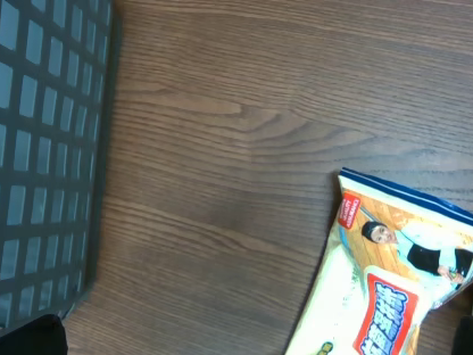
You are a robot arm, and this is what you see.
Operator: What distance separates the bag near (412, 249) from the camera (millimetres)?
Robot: 286 mm
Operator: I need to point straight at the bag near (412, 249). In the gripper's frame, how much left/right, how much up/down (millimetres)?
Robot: Right: 124 mm, down: 85 mm
